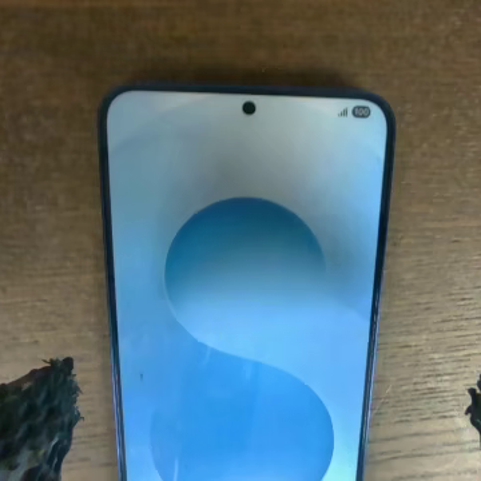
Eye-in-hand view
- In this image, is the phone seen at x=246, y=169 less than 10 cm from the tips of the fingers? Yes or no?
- yes
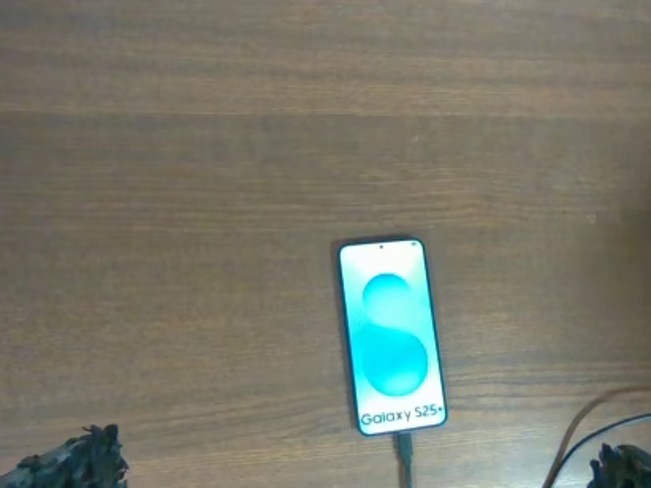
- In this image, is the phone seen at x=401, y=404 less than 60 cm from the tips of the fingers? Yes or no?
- yes
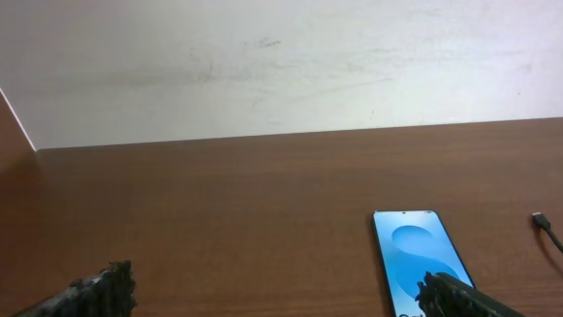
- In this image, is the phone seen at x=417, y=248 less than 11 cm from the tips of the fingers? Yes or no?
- no
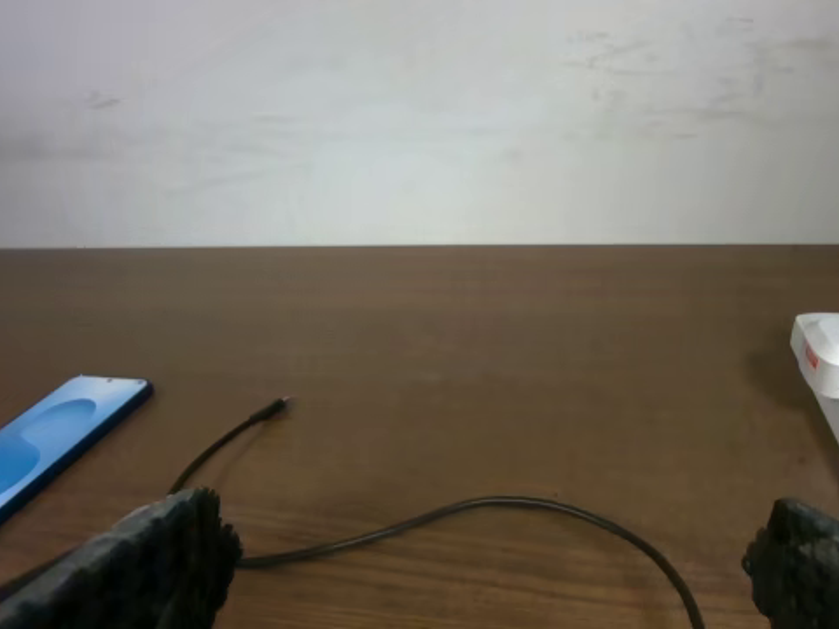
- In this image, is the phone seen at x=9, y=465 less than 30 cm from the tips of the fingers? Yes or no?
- no
